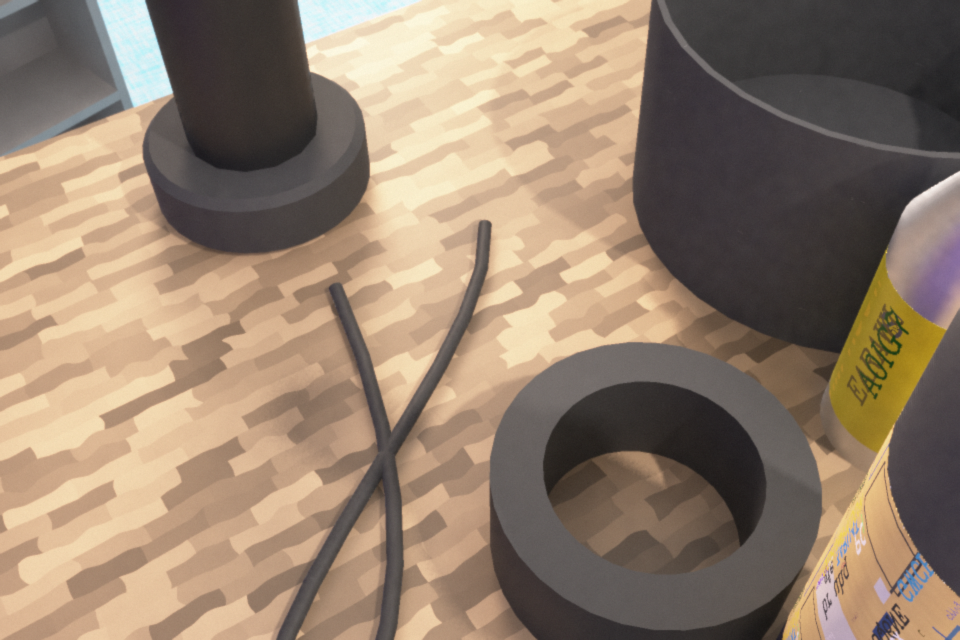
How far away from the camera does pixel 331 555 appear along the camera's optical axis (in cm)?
37.5

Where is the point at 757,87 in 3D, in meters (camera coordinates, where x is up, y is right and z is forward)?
(0.126, 0.150, 0.549)

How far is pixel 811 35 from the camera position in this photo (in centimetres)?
53.7

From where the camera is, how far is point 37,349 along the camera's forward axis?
44.5 centimetres

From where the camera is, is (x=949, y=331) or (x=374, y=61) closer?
(x=949, y=331)

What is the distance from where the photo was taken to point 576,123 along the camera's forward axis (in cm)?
53.8

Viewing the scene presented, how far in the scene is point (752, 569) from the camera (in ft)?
1.065

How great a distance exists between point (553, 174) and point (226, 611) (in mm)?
264

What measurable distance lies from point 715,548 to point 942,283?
12.8 cm

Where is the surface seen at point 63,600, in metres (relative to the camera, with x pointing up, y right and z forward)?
(-0.103, -0.152, 0.371)

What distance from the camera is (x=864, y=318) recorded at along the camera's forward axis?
0.368 metres

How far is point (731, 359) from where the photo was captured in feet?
1.436

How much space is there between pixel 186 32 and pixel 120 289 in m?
0.126

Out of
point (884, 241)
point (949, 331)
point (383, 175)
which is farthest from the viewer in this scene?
point (383, 175)

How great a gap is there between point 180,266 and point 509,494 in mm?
218

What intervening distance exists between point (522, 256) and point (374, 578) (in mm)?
172

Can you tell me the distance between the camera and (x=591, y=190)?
0.505 meters

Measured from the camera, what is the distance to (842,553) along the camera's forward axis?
0.259m

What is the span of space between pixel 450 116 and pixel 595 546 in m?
0.258

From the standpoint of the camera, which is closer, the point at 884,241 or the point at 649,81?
the point at 884,241

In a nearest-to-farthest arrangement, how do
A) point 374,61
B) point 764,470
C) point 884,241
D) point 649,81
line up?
point 764,470
point 884,241
point 649,81
point 374,61

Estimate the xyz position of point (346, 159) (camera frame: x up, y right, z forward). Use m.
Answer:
(0.075, -0.062, 0.472)
